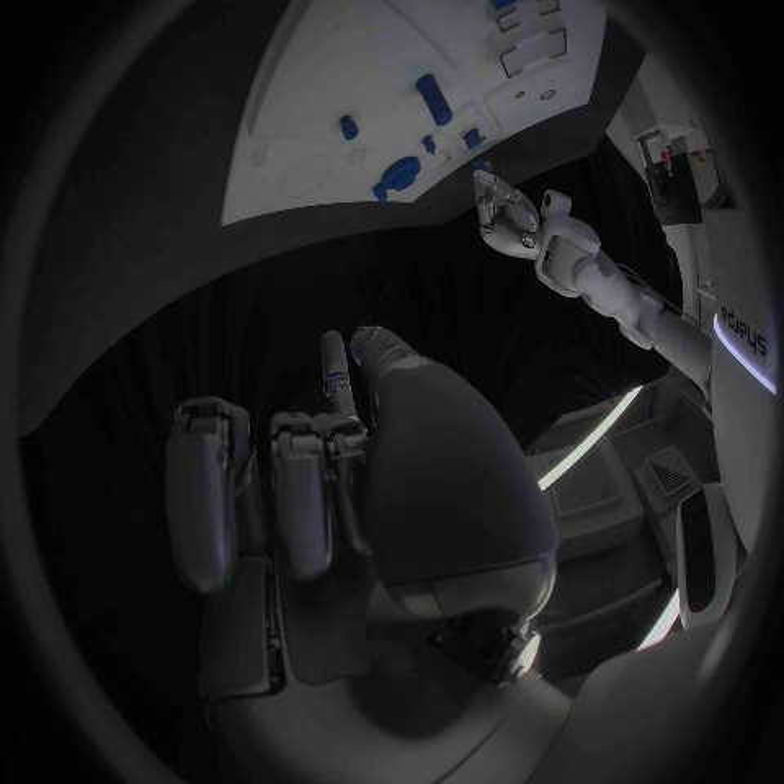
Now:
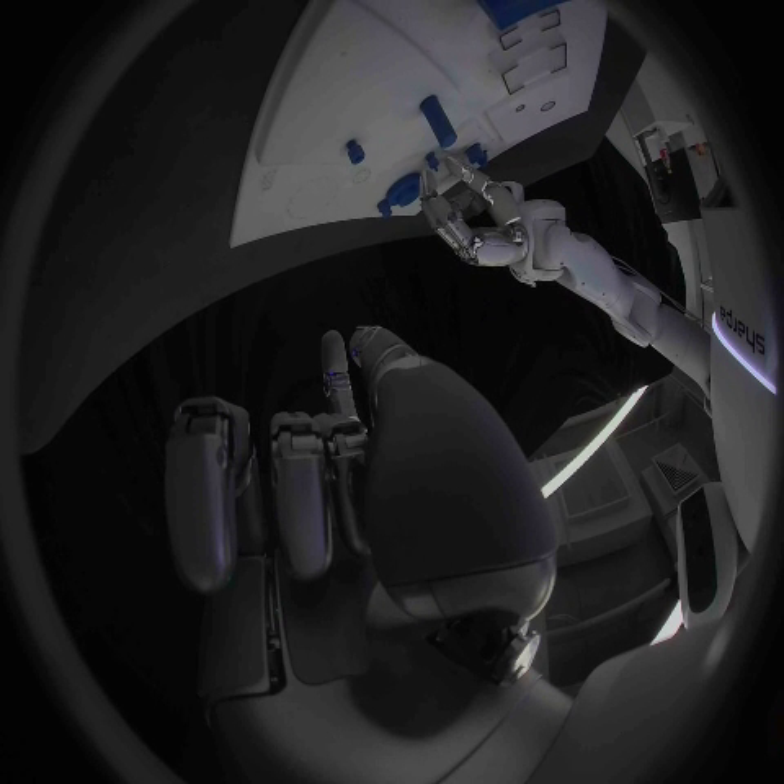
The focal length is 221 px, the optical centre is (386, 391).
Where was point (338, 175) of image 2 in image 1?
[333, 153]
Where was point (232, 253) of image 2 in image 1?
[224, 232]
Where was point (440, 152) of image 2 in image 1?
[437, 136]
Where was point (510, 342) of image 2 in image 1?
[505, 336]
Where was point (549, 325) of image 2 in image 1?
[545, 322]
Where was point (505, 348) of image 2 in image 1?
[500, 342]
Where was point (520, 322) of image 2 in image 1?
[516, 317]
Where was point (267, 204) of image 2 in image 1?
[259, 181]
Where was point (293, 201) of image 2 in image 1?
[286, 179]
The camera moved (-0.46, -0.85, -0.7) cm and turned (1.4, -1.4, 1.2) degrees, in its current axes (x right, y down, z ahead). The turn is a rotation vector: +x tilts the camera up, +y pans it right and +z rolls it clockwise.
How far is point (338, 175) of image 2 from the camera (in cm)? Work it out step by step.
Match in image 1: (333, 153)
Lens distortion: too large to triangulate
Depth by eye: about 18.7 cm
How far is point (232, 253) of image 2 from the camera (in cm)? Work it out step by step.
Match in image 1: (224, 232)
Lens distortion: too large to triangulate
Depth by eye: about 20.7 cm
